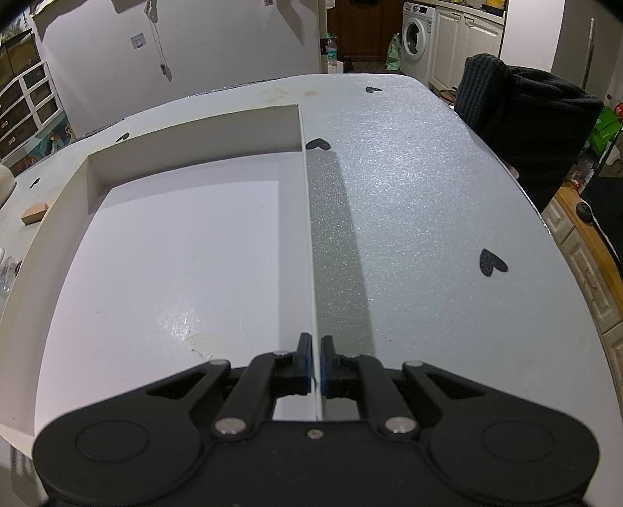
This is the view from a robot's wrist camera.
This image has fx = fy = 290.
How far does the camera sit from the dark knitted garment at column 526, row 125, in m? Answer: 0.332 m.
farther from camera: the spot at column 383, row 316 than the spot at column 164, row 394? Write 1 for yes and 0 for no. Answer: 1
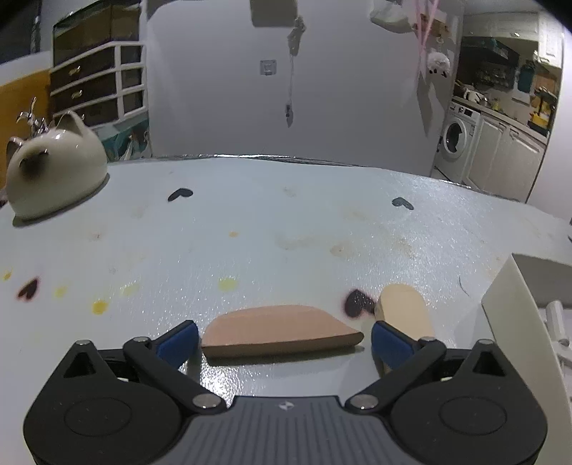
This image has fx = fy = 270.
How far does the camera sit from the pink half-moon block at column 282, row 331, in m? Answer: 0.139 m.
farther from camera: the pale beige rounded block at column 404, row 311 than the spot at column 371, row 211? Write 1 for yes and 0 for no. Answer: 0
